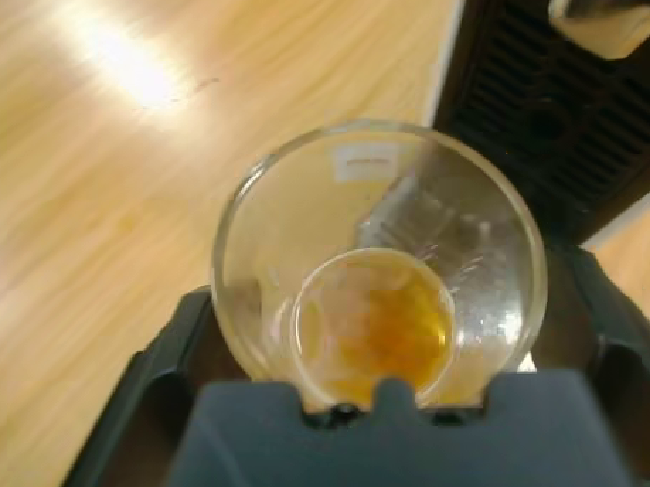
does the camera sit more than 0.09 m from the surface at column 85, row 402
yes
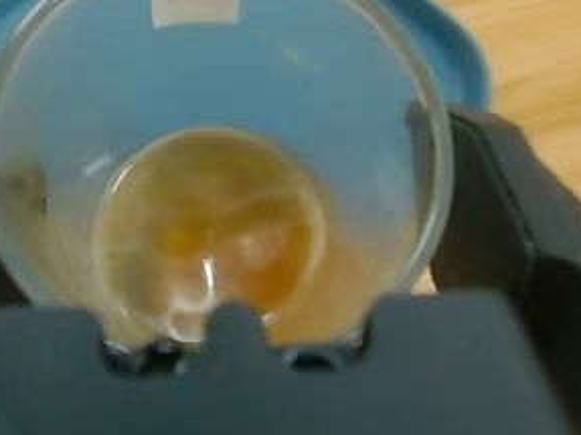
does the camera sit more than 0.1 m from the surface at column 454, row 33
yes
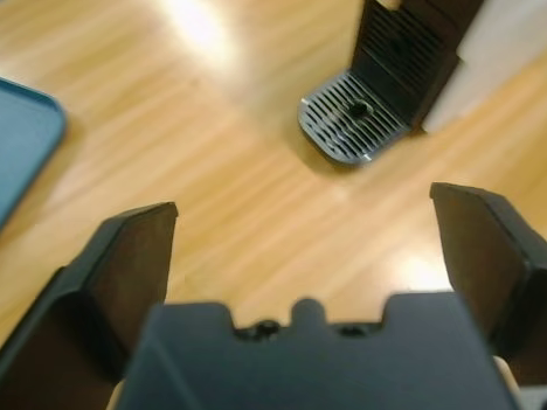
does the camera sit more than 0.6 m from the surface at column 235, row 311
no
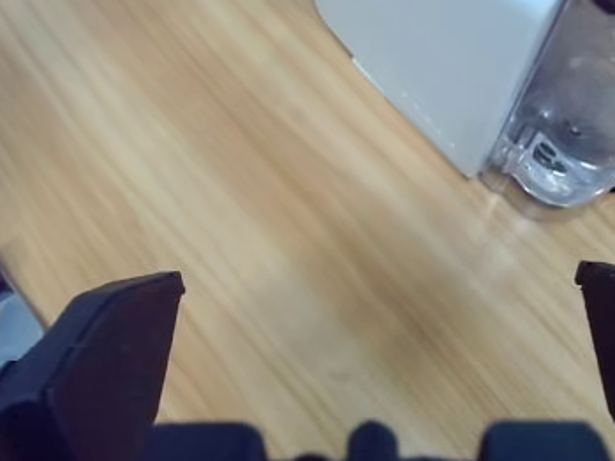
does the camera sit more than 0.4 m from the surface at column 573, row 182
no
